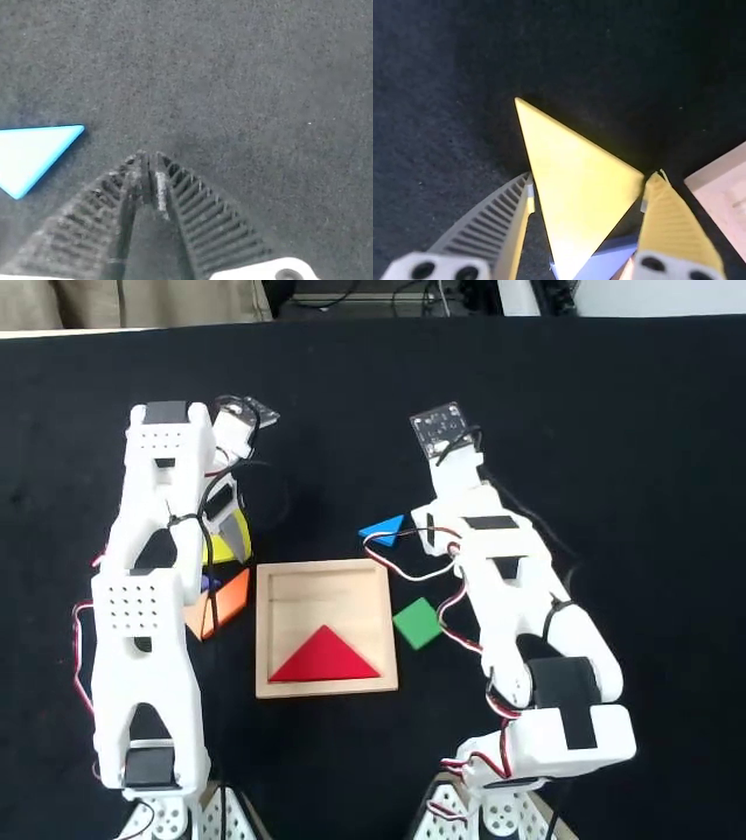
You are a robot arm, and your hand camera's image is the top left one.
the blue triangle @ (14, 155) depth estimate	13.0 cm.
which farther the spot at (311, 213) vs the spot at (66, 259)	The spot at (311, 213).
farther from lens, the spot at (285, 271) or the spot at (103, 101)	The spot at (103, 101).
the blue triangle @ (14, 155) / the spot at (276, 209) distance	10.3 cm.
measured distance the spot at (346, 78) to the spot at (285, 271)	10.7 cm.
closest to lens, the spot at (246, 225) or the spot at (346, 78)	The spot at (246, 225).
